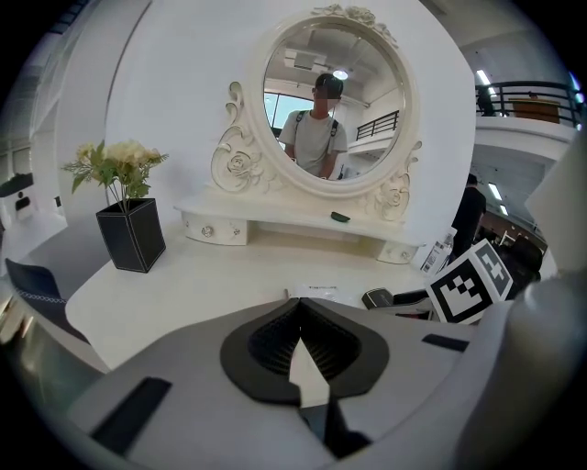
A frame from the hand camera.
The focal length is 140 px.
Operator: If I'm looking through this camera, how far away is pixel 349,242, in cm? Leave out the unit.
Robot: 46.9
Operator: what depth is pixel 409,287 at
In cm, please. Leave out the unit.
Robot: 29.1
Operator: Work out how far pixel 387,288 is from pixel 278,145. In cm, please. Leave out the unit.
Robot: 44.8
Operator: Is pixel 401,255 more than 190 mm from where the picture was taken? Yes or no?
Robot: yes
